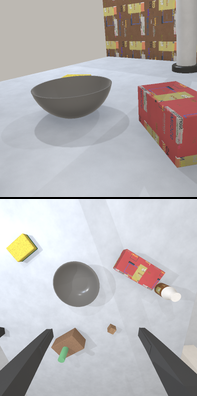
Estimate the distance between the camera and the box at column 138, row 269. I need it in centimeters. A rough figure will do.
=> ~35 cm
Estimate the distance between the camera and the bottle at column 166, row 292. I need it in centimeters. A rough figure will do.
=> ~36 cm
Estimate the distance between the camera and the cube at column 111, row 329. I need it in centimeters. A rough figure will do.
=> ~49 cm
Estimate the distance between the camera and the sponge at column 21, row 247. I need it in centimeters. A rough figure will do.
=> ~38 cm
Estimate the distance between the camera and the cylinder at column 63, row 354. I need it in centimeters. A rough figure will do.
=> ~45 cm
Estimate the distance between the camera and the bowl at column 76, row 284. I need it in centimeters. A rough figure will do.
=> ~44 cm
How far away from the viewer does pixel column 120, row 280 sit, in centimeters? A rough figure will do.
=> ~43 cm
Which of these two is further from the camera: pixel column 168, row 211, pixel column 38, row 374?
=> pixel column 38, row 374
